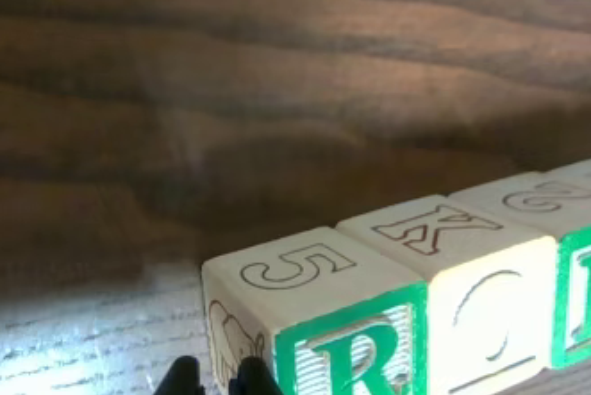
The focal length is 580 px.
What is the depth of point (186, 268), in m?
0.113
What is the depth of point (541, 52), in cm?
13.5
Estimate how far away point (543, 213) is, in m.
0.117
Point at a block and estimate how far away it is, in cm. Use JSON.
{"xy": [484, 258], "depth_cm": 10.1}
